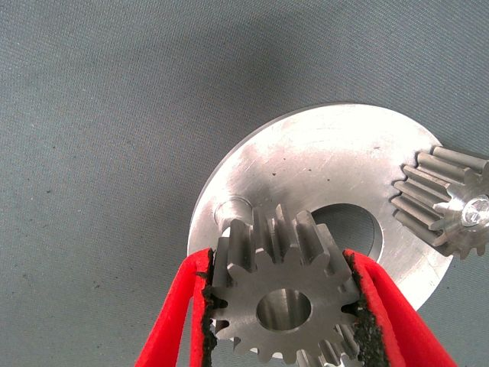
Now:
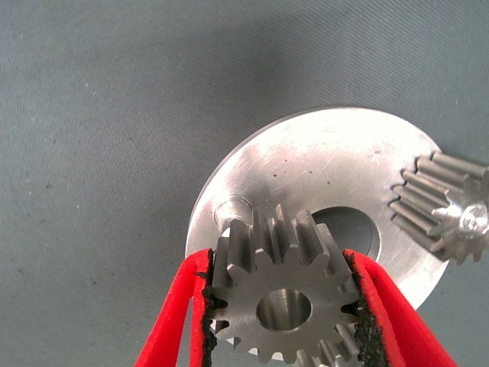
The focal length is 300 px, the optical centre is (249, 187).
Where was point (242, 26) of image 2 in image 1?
[236, 26]
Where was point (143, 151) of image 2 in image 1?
[142, 153]
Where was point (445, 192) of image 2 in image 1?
[446, 186]
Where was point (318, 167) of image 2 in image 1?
[318, 165]
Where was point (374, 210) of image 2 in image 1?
[375, 206]
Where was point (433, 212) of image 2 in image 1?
[435, 207]
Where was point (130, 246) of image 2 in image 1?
[132, 249]
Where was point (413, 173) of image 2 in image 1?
[414, 167]
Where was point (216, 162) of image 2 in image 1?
[215, 162]
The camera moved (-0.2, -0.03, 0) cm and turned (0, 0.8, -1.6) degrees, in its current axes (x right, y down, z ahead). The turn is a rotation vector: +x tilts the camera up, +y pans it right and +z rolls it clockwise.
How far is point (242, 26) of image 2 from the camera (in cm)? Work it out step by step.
Match in image 1: (236, 26)
Lens distortion: small
With the camera's turn undone = (236, 26) rotated by (0, -0.8, 1.6) degrees = (236, 26)
Parallax in x = 236 - 242 = -6 px, too small to triangulate
Depth by eye ≈ 11.3 cm
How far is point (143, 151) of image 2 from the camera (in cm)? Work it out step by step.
Match in image 1: (142, 153)
Lens distortion: small
With the camera's turn undone = (142, 153) rotated by (0, -0.8, 1.6) degrees = (138, 150)
Parallax in x = 138 - 143 = -5 px, too small to triangulate
Depth by eye ≈ 12.2 cm
